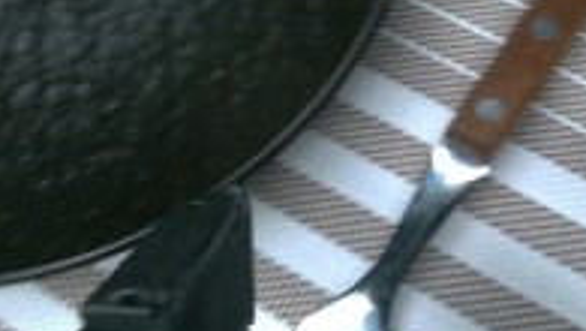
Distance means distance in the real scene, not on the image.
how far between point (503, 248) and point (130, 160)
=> Point (130, 160) lies at a distance from point (503, 248) of about 92 mm.
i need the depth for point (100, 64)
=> The estimated depth of point (100, 64) from the camera is 181 mm.
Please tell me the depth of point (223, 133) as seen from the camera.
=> Judging by eye, point (223, 133) is 157 mm from the camera.
